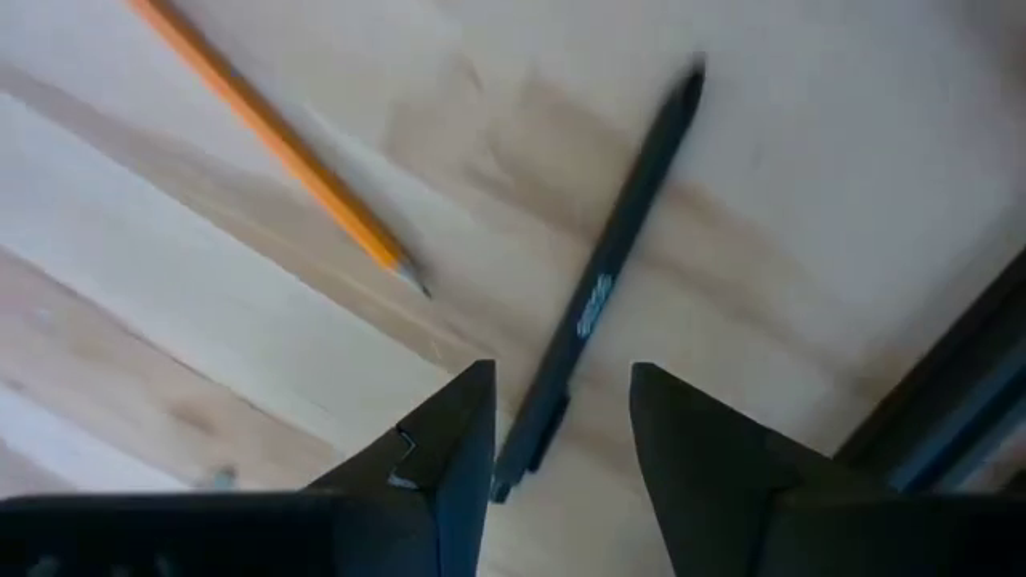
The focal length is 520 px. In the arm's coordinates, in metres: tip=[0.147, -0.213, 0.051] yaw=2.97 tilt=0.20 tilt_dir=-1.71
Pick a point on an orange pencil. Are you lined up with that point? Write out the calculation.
Orange pencil: at (300, 167)
Going straight down, the gripper lands at: (552, 329)
Gap right in the picture: about -0.072 m
Gap up in the picture: about 0.050 m
Picture right, in the arm's axes = (cos(yaw), sin(yaw)) = (cos(2.97), sin(2.97)) = (-0.985, 0.171)
Picture up, in the arm's axes = (-sin(yaw), cos(yaw)) = (-0.171, -0.985)
Move = gap right * picture right + gap up * picture up = -0.072 * (-0.985, 0.171) + 0.050 * (-0.171, -0.985) = (0.062, -0.062) m
New position = tip + move = (0.147, -0.213) + (0.062, -0.062) = (0.209, -0.275) m
Length of the move = sqrt(0.062^2 + (-0.062)^2) = 0.088 m
Lined up (within 0.02 m)? 0.088 >= 0.02, so no
